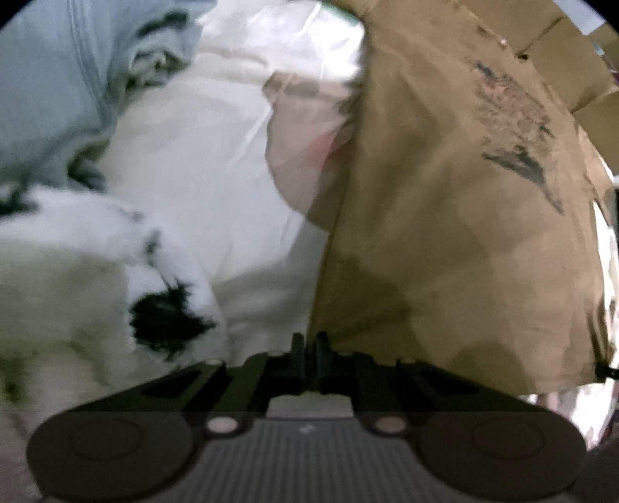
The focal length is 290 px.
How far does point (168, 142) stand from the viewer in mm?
190

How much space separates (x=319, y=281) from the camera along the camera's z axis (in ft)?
0.666

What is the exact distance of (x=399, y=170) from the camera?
221 mm

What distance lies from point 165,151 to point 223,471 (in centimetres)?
21.8

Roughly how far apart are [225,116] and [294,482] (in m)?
0.240

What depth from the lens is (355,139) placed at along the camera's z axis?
22.6cm

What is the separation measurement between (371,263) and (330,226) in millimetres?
41

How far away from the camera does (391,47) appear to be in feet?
0.816

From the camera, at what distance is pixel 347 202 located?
214 mm

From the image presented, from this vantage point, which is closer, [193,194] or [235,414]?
[235,414]

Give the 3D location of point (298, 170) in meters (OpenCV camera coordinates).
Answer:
(-0.008, -0.080, 0.212)

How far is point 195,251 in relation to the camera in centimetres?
18.8

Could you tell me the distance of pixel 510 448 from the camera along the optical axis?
4.3 centimetres

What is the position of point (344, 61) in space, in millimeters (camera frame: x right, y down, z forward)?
(36, -217, 233)

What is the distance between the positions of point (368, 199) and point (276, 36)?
0.199 m

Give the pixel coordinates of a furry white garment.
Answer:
[77, 279]

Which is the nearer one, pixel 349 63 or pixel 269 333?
pixel 269 333

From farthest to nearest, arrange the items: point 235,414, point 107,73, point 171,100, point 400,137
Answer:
point 400,137
point 171,100
point 107,73
point 235,414
